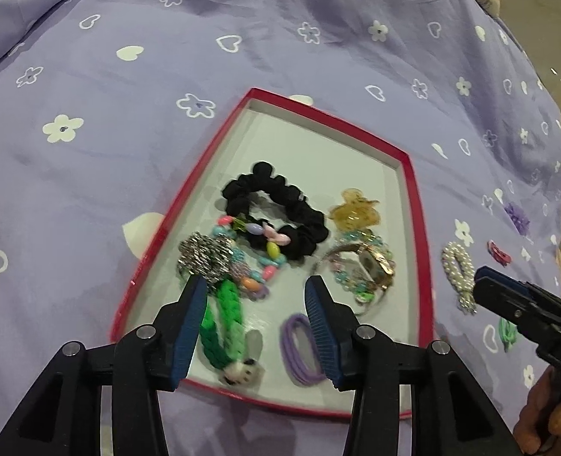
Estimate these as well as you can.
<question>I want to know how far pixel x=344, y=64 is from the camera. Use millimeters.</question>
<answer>371 mm.</answer>
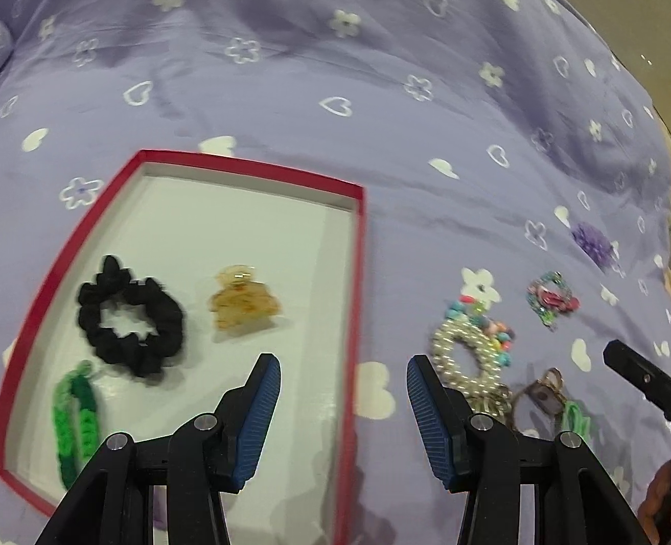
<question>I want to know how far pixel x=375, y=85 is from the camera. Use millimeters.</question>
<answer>371 mm.</answer>
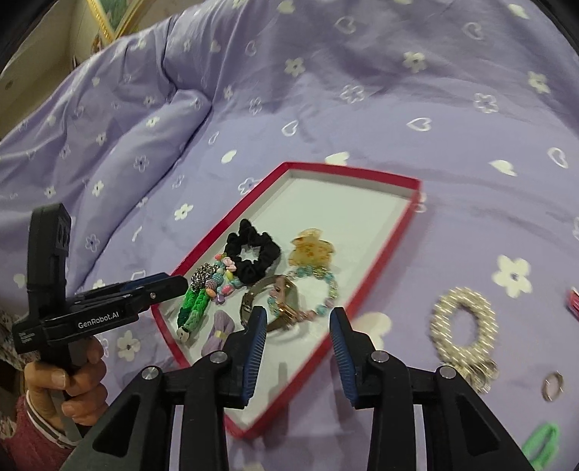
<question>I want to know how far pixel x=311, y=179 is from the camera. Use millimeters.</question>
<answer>339 mm.</answer>
